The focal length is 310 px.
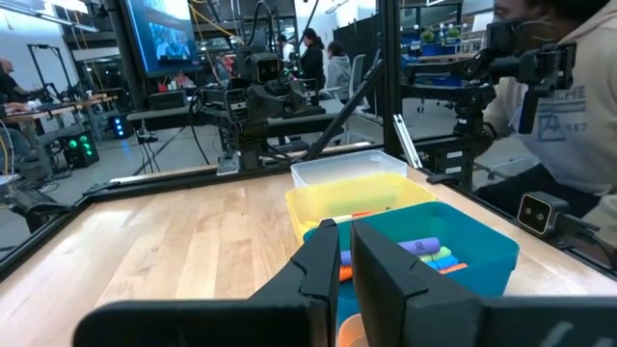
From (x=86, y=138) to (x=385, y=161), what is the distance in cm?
486.9

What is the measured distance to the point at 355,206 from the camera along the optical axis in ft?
1.666

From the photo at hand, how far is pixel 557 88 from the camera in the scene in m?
0.504

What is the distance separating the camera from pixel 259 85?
1.942 ft

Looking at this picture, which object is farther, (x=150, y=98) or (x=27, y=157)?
(x=27, y=157)

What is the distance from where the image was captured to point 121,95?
5.083 meters

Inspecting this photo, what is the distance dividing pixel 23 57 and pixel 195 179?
5301 millimetres

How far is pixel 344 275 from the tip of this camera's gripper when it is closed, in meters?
0.267

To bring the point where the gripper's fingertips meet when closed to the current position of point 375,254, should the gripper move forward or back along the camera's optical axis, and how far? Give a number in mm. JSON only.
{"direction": "back", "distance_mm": 32}

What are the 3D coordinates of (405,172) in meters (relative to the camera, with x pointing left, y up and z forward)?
(-0.161, 0.008, 0.532)

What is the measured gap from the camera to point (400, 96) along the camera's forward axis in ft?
2.508

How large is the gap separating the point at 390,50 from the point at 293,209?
0.477 metres

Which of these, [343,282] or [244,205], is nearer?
[343,282]

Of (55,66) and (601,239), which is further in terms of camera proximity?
(55,66)

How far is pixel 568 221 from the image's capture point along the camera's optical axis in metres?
0.373

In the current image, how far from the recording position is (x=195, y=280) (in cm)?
40.2

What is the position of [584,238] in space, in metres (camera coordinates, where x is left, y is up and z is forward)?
(-0.321, -0.073, 0.361)

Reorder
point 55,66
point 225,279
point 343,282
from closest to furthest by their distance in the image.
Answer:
point 343,282, point 225,279, point 55,66

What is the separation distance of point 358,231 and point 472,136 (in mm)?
864

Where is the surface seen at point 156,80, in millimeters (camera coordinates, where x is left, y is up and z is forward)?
(538, 335, 1080)

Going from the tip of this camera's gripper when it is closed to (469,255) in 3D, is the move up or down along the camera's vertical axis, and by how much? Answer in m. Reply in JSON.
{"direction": "down", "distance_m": 0.071}

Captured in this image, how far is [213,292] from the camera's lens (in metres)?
0.374

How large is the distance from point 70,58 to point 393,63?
226.67 inches

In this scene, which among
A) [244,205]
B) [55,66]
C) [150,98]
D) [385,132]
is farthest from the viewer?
[55,66]

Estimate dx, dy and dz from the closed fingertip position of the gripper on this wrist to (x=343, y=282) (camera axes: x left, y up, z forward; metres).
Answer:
(-0.028, -0.104, 0.250)

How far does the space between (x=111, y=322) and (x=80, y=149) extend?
5.150 m

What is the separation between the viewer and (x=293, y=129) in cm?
109.6
